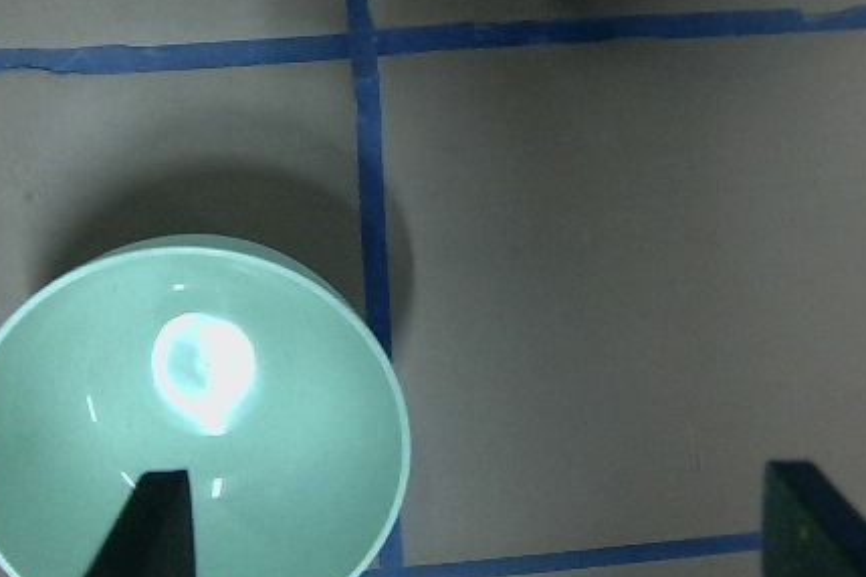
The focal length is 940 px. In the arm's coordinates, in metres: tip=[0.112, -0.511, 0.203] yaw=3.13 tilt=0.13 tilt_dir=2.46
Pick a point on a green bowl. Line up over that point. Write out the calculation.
Green bowl: at (194, 354)
Spot straight below the gripper: (376, 190)
Offset right in the image: about -0.074 m
Offset up in the image: about -0.061 m
Image right, in the arm's axes = (cos(yaw), sin(yaw)) = (cos(3.13), sin(3.13)) = (-1.000, 0.012)
Image up, in the arm's axes = (-sin(yaw), cos(yaw)) = (-0.012, -1.000)
Move = offset right * image right + offset up * image up = -0.074 * (-1.000, 0.012) + (-0.061) * (-0.012, -1.000) = (0.075, 0.060) m
New position = tip + move = (0.112, -0.511) + (0.075, 0.060) = (0.187, -0.451) m
Length of the move = sqrt(0.075^2 + 0.060^2) = 0.096 m
Lined up before the move (within 0.02 m)? 0.096 >= 0.02, so no
